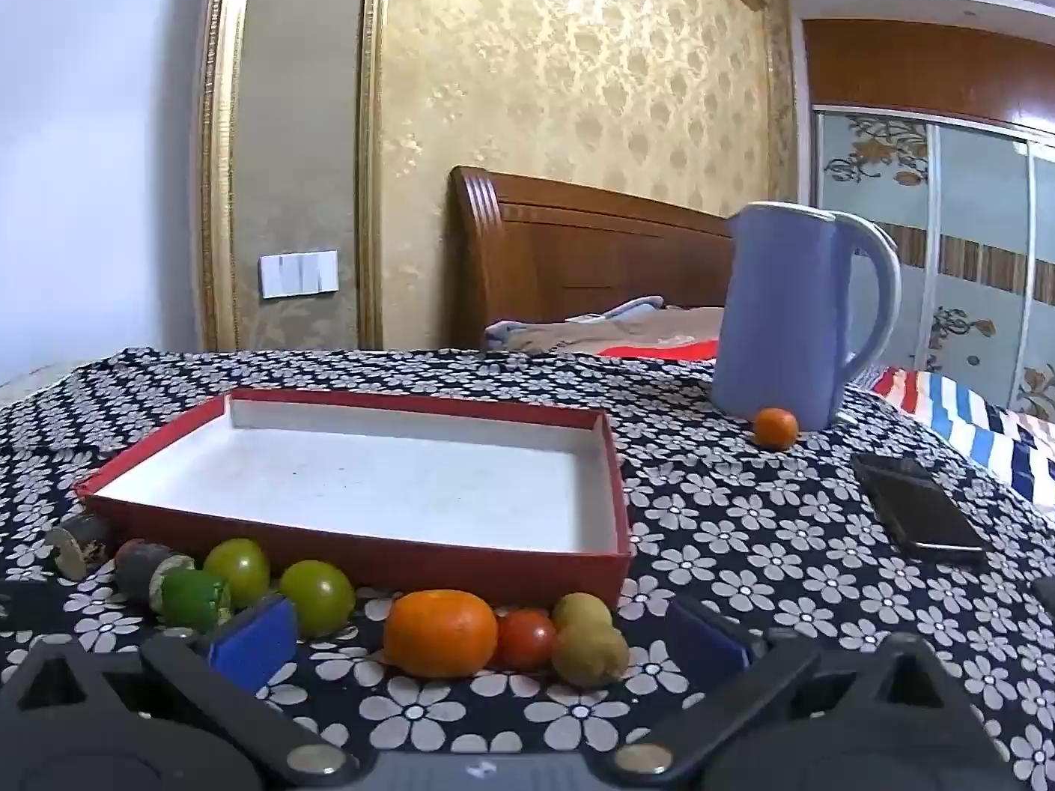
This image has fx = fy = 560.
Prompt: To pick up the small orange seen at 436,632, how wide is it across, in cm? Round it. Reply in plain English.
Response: The small orange seen at 436,632 is roughly 4 cm across.

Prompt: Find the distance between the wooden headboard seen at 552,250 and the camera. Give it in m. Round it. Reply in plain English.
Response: In this image, the depth of the wooden headboard seen at 552,250 is roughly 1.46 m.

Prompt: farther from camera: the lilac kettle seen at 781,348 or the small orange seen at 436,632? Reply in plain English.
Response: From the camera's viewpoint, the farther of the lilac kettle seen at 781,348 and the small orange seen at 436,632 is the lilac kettle.

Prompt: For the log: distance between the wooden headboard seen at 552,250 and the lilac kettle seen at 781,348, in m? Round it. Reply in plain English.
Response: Straight-line distance, the wooden headboard seen at 552,250 to the lilac kettle seen at 781,348: 1.08 m.

